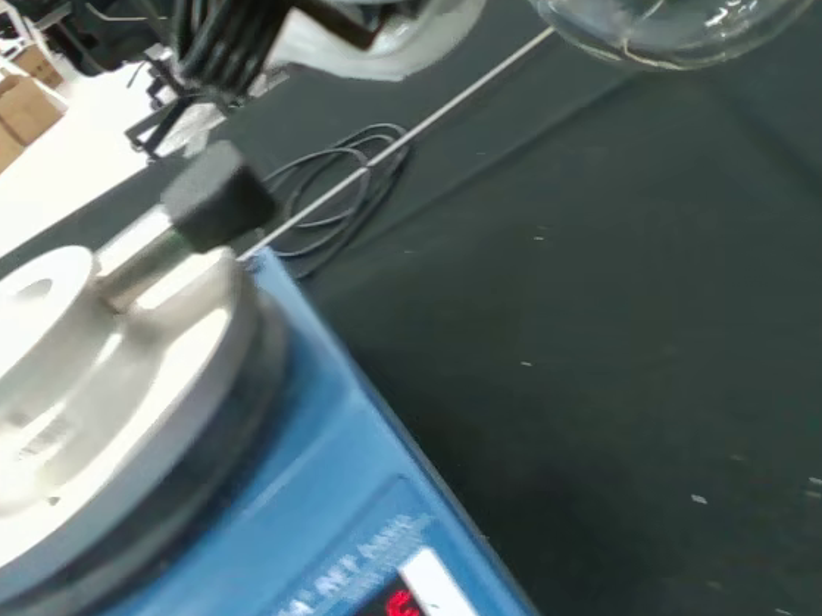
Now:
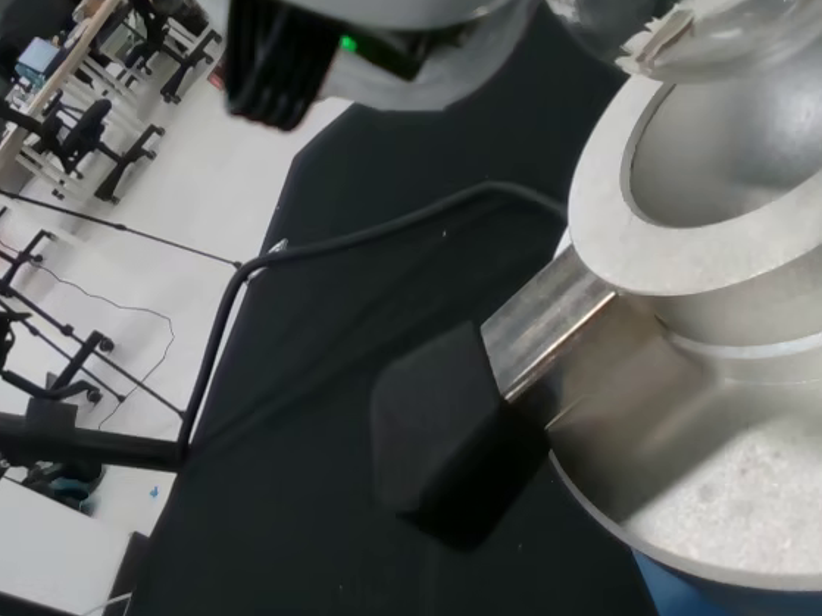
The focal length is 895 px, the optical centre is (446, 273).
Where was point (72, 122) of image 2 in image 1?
out of view
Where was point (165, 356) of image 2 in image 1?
out of view
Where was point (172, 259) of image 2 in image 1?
out of view
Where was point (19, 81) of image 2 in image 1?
out of view
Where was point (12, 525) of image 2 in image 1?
out of view
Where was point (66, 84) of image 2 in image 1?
out of view
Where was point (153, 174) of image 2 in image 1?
out of view
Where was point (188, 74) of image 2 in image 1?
out of view
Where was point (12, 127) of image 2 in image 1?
out of view
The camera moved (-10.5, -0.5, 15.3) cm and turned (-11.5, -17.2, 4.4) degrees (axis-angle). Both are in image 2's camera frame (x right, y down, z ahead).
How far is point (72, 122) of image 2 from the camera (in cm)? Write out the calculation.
Match in image 1: out of view, so can't triangulate
Depth ≈ 534.4 cm
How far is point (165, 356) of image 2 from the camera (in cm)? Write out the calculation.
Match in image 1: out of view, so can't triangulate
Depth ≈ 316.6 cm
